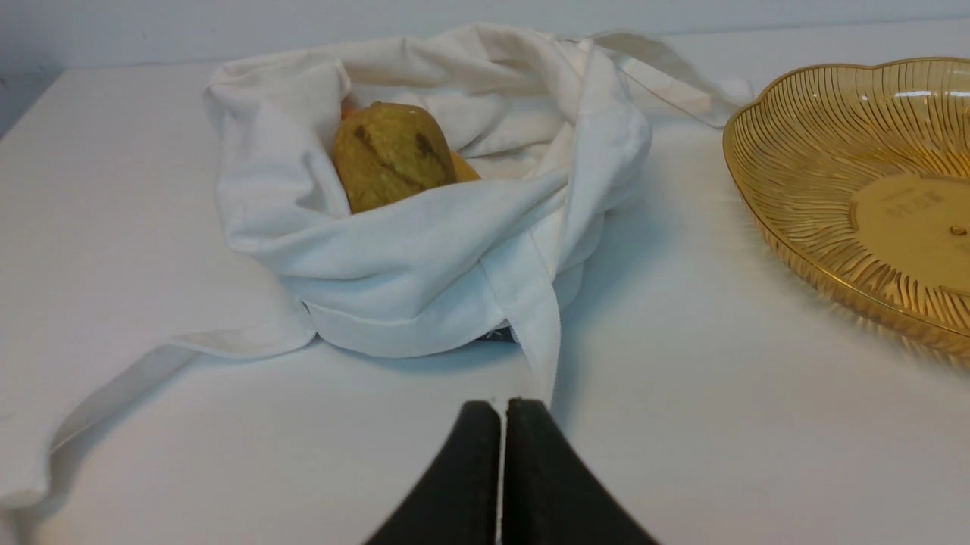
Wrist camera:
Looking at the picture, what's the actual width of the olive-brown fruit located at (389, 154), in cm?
4.3 centimeters
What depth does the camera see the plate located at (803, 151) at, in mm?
396 millimeters
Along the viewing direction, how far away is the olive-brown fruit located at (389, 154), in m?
0.257 meters
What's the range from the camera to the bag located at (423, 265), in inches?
9.8 inches
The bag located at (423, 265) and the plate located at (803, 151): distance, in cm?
26.1 centimeters
